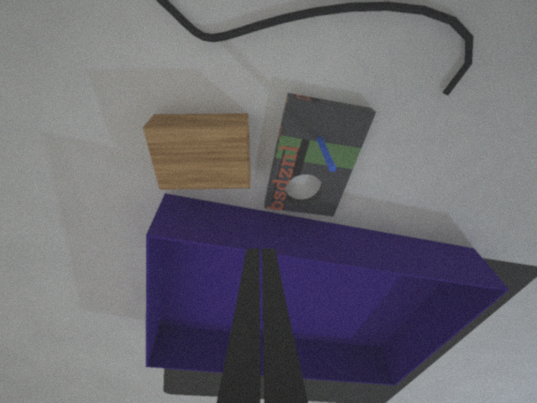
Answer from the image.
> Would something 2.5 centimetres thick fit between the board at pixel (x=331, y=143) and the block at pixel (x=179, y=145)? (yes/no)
No.
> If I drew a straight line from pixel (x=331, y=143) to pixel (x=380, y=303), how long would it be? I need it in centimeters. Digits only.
22.9
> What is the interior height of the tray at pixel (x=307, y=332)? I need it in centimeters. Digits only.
4.8
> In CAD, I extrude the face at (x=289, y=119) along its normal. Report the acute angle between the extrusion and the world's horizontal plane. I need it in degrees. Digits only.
90
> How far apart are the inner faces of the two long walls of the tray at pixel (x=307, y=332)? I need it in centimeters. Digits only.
19.8
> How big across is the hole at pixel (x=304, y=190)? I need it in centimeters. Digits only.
3.1
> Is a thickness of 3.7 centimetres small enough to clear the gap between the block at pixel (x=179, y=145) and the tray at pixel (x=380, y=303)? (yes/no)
No.
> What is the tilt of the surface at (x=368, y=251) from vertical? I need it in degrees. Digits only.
0
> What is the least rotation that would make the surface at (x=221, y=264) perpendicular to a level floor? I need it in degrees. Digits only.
90
